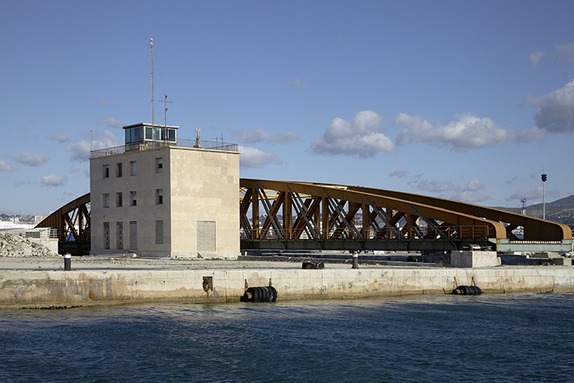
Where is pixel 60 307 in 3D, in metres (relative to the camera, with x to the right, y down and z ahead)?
(-10.28, 5.23, 27.94)

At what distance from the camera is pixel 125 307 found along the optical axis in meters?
28.5

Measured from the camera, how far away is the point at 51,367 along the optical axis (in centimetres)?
1900

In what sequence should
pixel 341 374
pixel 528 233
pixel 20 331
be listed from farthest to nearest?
pixel 528 233
pixel 20 331
pixel 341 374

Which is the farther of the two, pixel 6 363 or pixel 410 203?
pixel 410 203

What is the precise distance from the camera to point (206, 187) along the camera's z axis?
52875 mm

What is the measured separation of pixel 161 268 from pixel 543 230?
28.0 m

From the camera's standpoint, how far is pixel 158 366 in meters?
19.6

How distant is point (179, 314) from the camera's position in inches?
1075

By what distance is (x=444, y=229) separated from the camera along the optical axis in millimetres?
48281

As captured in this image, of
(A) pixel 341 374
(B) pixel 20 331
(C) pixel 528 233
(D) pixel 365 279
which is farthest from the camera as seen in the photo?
(C) pixel 528 233

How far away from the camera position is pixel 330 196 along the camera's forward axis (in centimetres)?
5425

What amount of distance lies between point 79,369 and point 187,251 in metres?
32.0

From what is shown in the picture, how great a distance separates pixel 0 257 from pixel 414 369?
4187 centimetres

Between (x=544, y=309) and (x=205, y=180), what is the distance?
30.5m

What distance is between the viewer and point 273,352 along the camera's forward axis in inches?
846

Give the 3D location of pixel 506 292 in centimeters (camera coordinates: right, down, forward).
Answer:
(1293, 597, 3634)

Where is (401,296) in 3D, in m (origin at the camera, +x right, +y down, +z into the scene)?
(6.37, 5.83, 34.22)

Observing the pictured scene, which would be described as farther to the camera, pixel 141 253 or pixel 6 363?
pixel 141 253

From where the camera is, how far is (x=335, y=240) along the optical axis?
5028cm

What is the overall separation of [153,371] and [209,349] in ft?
9.79

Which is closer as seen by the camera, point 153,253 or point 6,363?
point 6,363

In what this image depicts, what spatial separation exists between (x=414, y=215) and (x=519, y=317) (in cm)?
1947
